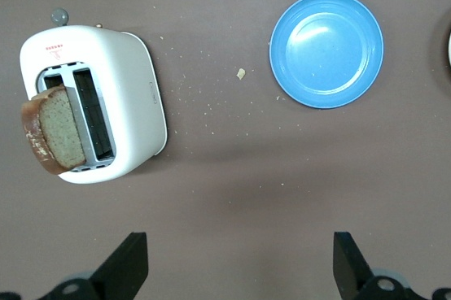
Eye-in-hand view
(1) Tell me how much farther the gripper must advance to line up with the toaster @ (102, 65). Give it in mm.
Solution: 270 mm
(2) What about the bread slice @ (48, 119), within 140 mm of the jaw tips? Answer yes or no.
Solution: no
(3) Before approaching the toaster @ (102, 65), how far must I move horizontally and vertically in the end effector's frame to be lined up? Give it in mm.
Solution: 205 mm to the left / 112 mm up
